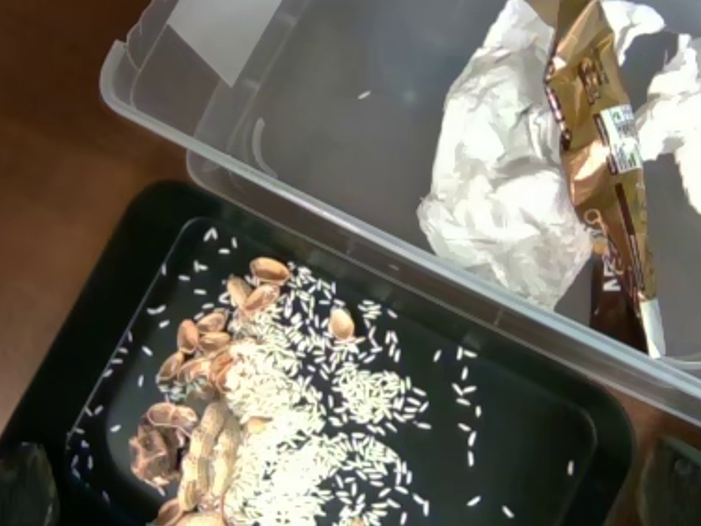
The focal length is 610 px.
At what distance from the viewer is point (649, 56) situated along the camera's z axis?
0.29 metres

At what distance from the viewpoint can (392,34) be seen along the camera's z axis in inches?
13.69

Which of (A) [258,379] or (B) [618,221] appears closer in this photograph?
(B) [618,221]

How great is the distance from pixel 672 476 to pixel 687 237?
229mm

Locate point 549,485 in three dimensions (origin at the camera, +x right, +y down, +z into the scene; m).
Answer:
(0.091, 0.102, 0.277)

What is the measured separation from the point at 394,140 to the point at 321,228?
6.3 cm

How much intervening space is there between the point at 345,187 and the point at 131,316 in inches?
5.74

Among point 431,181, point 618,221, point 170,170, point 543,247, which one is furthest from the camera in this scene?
point 170,170

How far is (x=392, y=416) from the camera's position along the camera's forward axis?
0.994ft

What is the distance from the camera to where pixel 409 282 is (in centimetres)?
31.2

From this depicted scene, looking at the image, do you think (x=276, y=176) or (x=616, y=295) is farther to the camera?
(x=276, y=176)

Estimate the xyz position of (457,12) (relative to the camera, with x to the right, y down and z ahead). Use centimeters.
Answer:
(6.0, -14.1, 33.9)

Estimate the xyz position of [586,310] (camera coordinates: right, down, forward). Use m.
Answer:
(0.110, 0.022, 0.281)

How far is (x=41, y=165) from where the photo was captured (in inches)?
15.92

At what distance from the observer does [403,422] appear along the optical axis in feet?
0.99

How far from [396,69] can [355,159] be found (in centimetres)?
5.7

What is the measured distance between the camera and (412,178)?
0.33 m

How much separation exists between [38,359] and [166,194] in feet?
0.45

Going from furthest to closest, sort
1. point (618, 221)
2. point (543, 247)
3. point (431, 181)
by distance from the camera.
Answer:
point (431, 181), point (543, 247), point (618, 221)

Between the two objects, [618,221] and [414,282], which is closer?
[618,221]

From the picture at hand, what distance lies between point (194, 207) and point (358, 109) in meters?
0.11

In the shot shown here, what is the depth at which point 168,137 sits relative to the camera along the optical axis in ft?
0.84

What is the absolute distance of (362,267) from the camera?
323 mm
